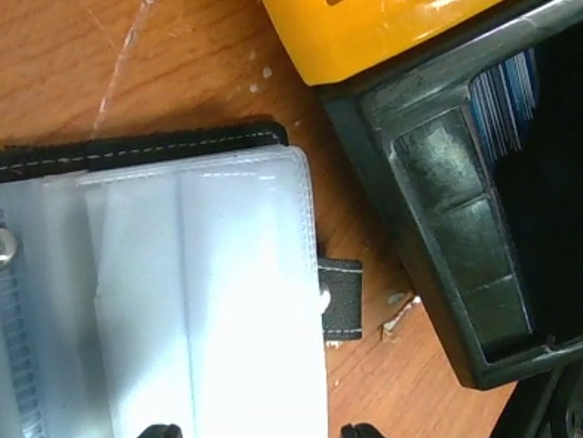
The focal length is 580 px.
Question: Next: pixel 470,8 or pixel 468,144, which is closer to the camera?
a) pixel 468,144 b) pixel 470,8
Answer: b)

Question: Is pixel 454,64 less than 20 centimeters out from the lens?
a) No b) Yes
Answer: b)

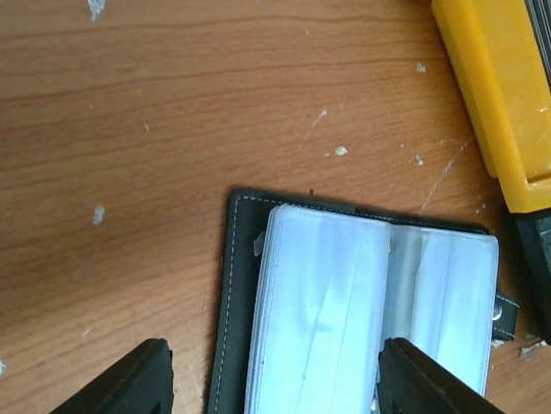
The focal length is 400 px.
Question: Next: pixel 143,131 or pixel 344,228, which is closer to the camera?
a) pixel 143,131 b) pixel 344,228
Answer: a)

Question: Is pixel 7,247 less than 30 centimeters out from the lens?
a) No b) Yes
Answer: b)

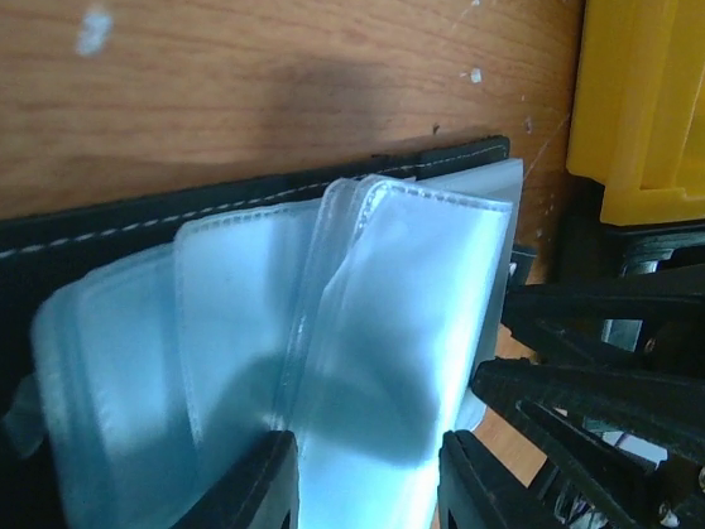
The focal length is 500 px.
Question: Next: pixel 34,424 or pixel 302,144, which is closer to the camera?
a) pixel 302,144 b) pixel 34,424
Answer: b)

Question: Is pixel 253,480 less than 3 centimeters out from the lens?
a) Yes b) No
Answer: b)

